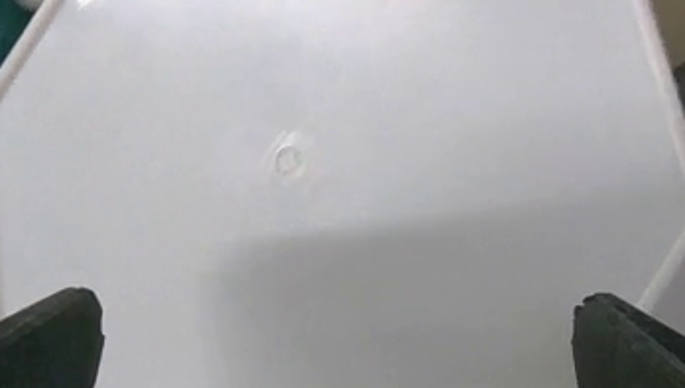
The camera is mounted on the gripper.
Query: From the camera, how far is point (x=546, y=119), in millimeters? Tell me briefly.
Result: Maybe 157 mm.
Query: how far is point (x=40, y=81) from point (x=384, y=353) in real life
Report lengths in millimeters. Tell me briefly.
Result: ~109 mm
Query: What depth does the camera see point (x=384, y=353) at, in millimeters? Tell me briefly.
Result: Close to 154 mm.
Query: Find the distance between point (x=40, y=81) and the camera. Report lengths in millimeters. Answer in a sentence.
Result: It's 205 mm away.
Query: Is it the case that point (x=591, y=95) is closer to the camera than point (x=83, y=10)?
Result: yes
Query: Length of the straight line joining point (x=333, y=292) and point (x=546, y=119), in millimeters? Tell me briefly.
Result: Close to 51 mm.
